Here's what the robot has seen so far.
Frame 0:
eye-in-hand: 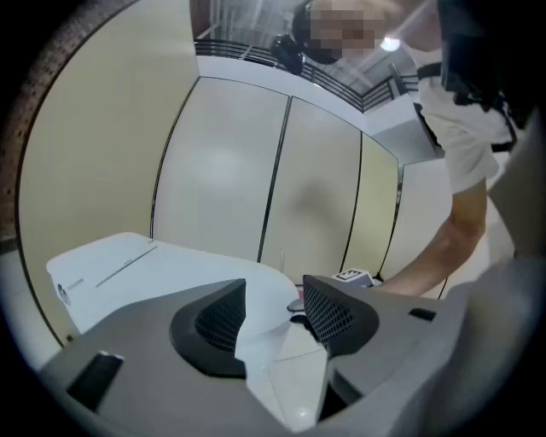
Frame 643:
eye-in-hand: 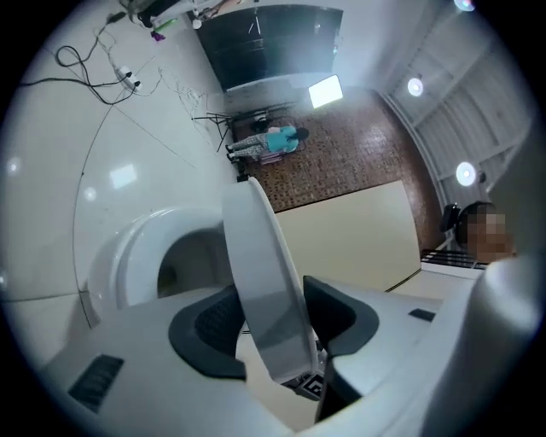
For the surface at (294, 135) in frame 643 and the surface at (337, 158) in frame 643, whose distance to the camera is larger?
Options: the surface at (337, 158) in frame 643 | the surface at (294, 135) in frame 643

the surface at (337, 158) in frame 643

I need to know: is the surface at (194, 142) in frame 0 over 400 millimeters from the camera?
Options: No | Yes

Yes

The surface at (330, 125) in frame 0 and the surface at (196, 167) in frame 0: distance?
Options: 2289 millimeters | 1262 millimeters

1262 millimeters

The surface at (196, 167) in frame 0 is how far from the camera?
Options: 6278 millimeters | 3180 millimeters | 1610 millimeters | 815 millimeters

815 millimeters

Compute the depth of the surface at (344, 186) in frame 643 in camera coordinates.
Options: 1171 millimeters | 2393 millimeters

2393 millimeters

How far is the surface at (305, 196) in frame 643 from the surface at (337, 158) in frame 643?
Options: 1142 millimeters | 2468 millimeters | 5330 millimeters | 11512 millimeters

1142 millimeters

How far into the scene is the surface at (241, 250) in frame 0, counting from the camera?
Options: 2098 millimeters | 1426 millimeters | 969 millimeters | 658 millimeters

969 millimeters

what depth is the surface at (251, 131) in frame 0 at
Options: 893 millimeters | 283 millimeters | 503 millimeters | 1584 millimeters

893 millimeters

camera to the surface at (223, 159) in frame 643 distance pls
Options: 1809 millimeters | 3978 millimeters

1809 millimeters

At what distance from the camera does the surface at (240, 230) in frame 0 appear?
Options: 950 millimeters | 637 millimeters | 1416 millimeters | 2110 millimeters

950 millimeters

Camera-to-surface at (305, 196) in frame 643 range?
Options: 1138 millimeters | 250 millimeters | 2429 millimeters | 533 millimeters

2429 millimeters

